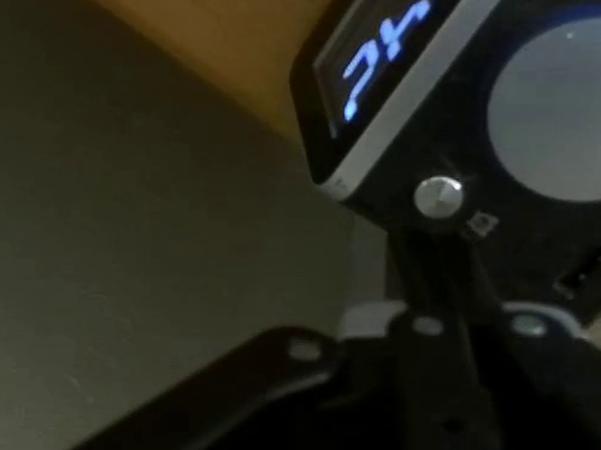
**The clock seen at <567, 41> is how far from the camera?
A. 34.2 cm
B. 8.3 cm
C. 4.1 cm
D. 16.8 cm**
D

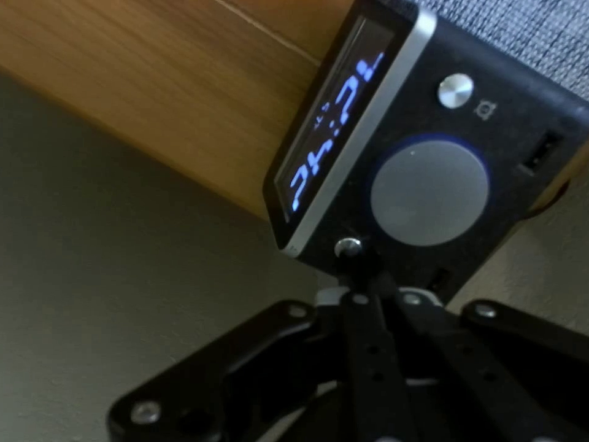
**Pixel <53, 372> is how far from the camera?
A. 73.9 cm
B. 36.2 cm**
B

